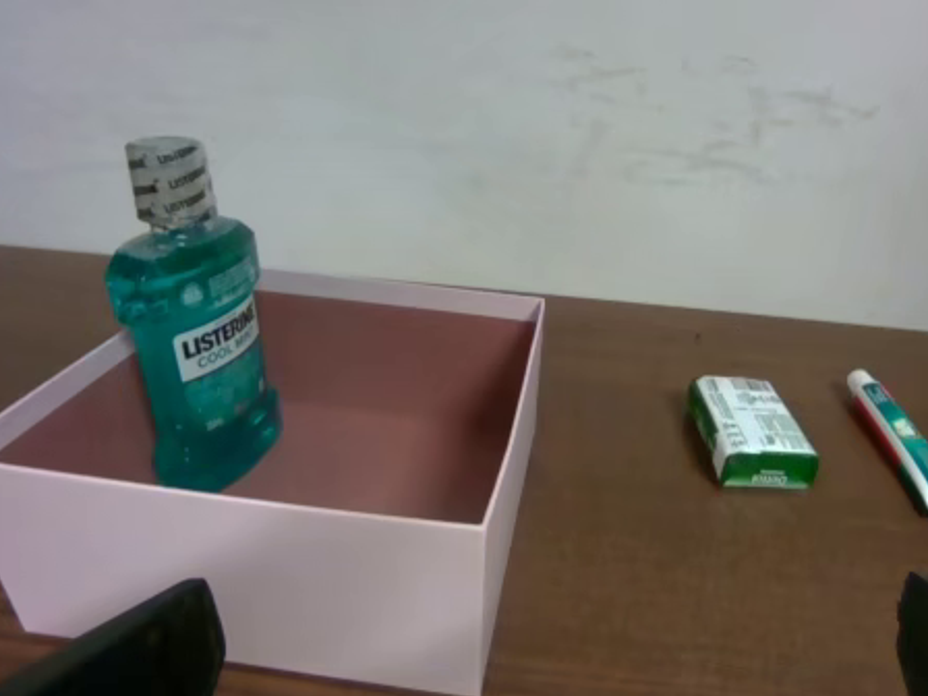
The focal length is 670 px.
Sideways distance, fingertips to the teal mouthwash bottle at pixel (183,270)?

Left by 15.9 centimetres.

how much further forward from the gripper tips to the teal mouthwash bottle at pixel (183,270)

About 21.3 centimetres.

